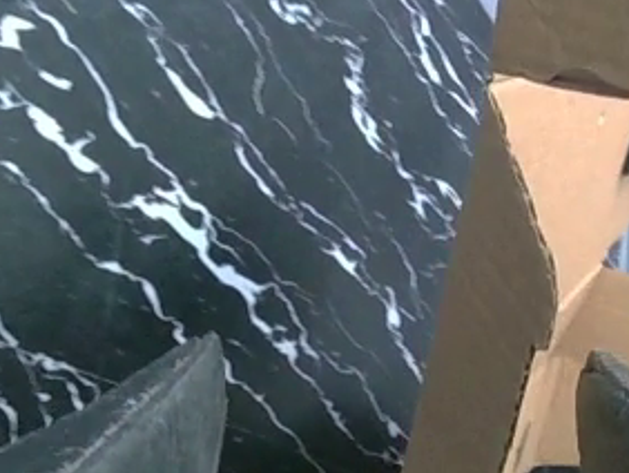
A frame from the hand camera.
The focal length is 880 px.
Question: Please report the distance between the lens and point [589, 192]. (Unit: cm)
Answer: 24.4

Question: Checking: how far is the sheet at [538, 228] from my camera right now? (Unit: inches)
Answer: 5.4

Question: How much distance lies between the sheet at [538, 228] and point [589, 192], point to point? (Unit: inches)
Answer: 4.6

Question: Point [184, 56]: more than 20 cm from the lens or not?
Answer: Yep

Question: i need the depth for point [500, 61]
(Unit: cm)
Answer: 14.4

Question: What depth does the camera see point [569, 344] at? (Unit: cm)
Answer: 33.4

